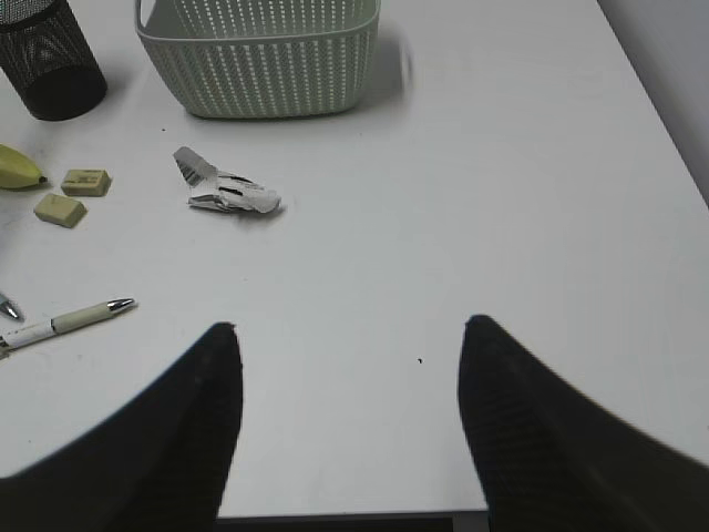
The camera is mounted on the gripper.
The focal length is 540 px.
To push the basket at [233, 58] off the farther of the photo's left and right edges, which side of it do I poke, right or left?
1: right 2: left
2

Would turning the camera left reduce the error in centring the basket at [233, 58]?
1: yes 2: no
1

